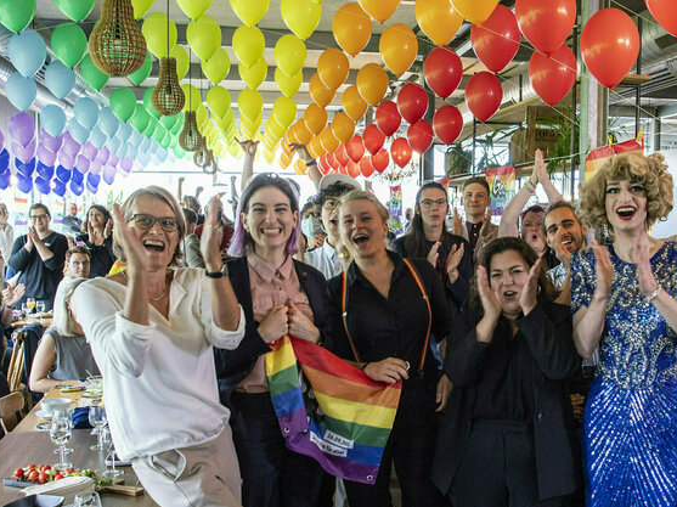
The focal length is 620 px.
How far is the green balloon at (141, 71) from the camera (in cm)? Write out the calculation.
Edge pixels: (152, 57), (130, 82)
True size ≈ 38.8 cm
Apparent size = sqrt((152 - 130)^2 + (82 - 57)^2) = 33 px
Distance from the camera = focal length * true size / apparent size = 620 * 38.8 / 33 = 729.0 cm
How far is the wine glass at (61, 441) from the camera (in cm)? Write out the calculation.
Edge pixels: (60, 408), (62, 468)
True size ≈ 21.2 cm
Apparent size = sqrt((62 - 60)^2 + (468 - 408)^2) = 60 px
Distance from the camera = focal length * true size / apparent size = 620 * 21.2 / 60 = 219.1 cm
